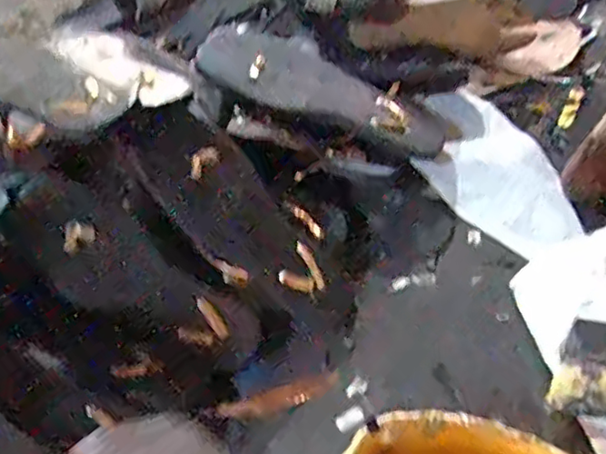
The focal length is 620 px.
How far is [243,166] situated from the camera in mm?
586

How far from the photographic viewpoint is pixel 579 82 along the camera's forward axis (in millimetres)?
731

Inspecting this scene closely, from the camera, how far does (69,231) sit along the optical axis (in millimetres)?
516

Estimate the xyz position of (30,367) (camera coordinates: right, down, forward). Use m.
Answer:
(-0.211, 0.109, 0.478)

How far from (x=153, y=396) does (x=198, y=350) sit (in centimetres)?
5.4

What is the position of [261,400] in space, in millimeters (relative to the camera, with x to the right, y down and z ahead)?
(-37, 153, 542)

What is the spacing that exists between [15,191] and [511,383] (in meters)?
0.435

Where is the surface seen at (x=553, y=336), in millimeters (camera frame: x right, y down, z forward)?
(216, 94, 532)

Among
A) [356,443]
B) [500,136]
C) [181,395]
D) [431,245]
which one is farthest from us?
[500,136]

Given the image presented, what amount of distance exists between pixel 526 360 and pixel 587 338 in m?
0.053

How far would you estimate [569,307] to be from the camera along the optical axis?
546 millimetres

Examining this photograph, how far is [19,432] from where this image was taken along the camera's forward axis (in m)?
0.455

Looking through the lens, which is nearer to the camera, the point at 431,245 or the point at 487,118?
the point at 431,245

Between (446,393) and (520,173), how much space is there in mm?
253

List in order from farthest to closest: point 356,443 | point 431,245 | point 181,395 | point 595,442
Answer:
point 431,245 → point 181,395 → point 595,442 → point 356,443

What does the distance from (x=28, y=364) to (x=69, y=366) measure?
0.031 meters

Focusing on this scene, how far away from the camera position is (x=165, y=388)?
0.526 metres

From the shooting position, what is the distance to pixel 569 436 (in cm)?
47.9

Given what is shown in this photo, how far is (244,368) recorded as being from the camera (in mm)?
551

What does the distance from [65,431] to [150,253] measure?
15.9 cm

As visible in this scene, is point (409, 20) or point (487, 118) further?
point (409, 20)

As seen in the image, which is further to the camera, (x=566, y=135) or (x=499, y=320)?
(x=566, y=135)

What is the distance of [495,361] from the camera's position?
530 mm
